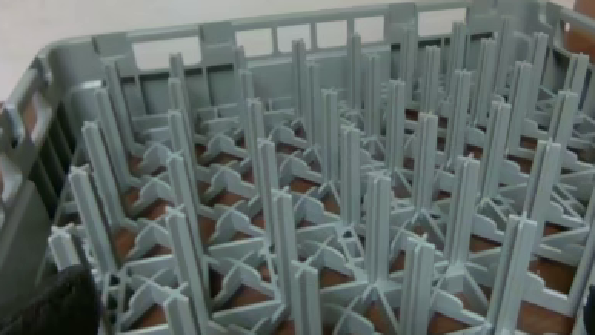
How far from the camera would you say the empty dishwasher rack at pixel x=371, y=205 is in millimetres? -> 274 millimetres
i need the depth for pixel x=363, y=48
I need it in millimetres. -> 492 millimetres
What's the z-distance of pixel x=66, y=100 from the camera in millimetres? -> 448 millimetres
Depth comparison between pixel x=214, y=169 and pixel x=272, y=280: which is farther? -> Pixel x=214, y=169
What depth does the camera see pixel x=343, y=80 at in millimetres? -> 478 millimetres
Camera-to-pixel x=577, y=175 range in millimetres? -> 372 millimetres
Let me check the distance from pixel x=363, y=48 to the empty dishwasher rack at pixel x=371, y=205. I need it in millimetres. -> 261 millimetres
